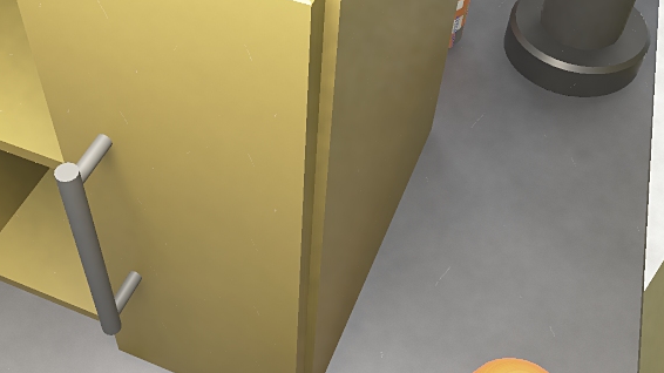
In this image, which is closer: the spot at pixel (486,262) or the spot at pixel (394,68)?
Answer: The spot at pixel (394,68)
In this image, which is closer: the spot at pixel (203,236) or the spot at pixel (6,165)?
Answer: The spot at pixel (203,236)
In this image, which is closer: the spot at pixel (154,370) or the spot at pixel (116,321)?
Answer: The spot at pixel (116,321)
